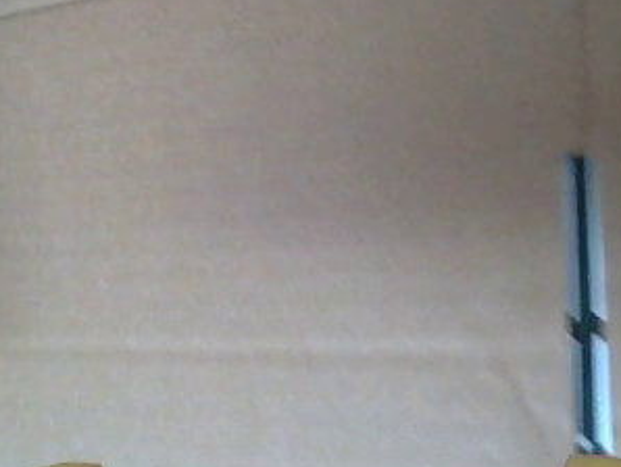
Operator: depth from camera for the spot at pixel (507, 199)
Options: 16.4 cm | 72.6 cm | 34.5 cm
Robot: 16.4 cm
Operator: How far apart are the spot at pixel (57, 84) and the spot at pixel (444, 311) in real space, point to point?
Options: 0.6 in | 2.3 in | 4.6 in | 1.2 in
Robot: 4.6 in
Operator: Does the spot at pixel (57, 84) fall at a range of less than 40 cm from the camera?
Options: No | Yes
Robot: Yes
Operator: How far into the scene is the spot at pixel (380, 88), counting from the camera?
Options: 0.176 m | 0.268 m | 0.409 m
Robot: 0.176 m
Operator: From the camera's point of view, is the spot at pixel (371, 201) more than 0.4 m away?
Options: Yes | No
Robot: No
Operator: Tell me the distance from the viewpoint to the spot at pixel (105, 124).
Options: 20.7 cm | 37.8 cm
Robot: 20.7 cm
